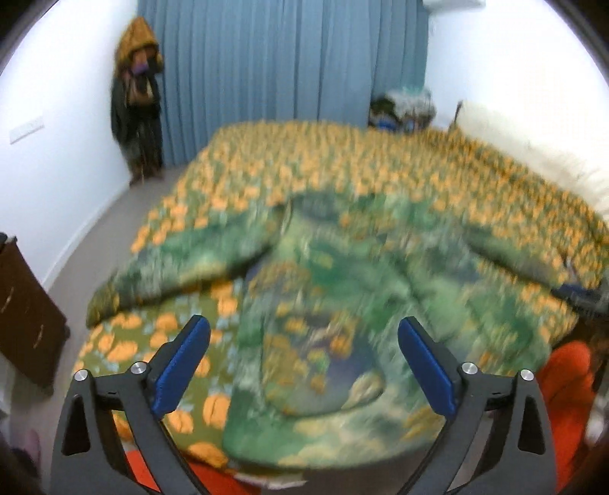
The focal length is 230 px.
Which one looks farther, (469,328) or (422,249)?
(422,249)

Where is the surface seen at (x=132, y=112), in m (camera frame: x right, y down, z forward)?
(-1.477, -1.217, 1.358)

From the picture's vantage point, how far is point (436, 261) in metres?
0.42

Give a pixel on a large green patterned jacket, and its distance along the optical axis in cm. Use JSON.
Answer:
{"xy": [335, 305], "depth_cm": 33.0}

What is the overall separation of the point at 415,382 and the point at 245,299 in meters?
0.26

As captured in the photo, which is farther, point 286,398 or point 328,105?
point 328,105

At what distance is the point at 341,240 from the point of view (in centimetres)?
46.7

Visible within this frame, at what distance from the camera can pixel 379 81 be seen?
1.99 meters

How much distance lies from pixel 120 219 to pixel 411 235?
1907 millimetres

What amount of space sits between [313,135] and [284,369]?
1.36 m

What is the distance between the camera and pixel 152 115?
1.55 meters

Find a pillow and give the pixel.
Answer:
[533, 152]

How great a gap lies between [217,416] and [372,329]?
0.23 metres

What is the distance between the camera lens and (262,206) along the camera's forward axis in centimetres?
53.3

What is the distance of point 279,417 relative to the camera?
0.630ft

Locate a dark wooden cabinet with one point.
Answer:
[23,312]

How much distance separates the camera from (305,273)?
0.39m

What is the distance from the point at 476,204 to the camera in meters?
0.76

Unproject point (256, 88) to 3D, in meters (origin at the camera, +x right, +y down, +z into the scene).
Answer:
(-0.447, -1.603, 1.863)

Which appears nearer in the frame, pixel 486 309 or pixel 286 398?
pixel 286 398
